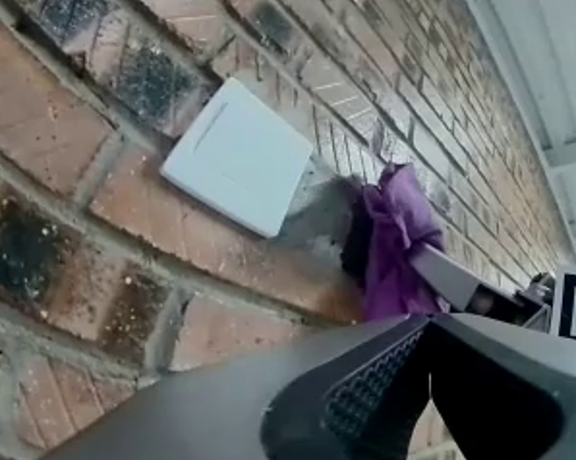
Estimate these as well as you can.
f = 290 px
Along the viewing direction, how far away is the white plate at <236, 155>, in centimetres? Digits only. 21.4
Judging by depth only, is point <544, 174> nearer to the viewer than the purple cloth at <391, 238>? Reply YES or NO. NO
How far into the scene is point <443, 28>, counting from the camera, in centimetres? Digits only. 50.4
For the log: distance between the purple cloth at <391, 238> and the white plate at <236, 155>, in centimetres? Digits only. 14.9
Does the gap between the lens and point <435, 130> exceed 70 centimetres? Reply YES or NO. NO
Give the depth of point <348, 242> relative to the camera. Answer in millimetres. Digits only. 279
